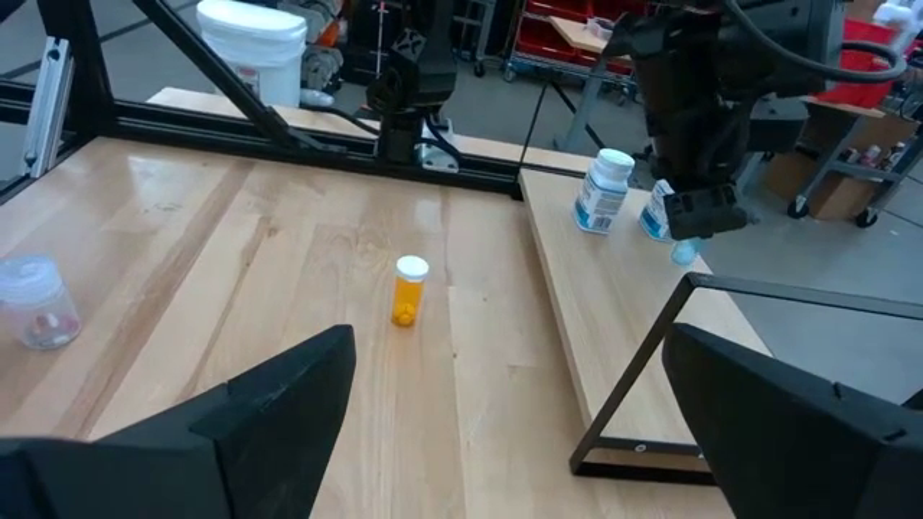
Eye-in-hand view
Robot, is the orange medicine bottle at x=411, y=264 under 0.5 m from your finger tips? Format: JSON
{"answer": true}
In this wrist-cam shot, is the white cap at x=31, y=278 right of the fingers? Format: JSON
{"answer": false}
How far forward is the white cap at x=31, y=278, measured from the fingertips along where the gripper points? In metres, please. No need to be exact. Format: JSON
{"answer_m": 0.18}
